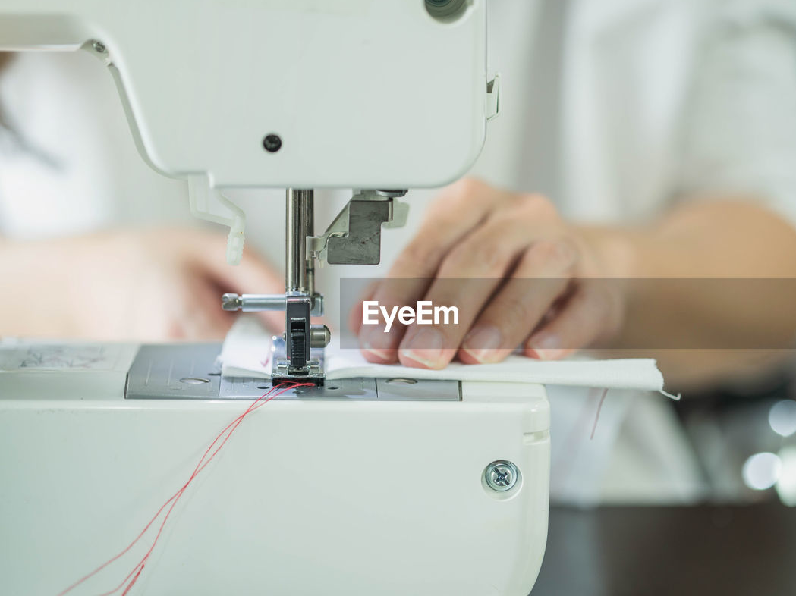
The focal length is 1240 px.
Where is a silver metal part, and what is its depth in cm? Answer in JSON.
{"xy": [210, 382], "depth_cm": 38.9}
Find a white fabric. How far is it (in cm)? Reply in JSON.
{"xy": [515, 368], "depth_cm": 40.0}
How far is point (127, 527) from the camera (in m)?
0.367
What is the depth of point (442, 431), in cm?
36.9
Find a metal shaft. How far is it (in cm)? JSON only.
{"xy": [299, 240], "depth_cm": 39.5}
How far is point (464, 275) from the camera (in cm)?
43.3
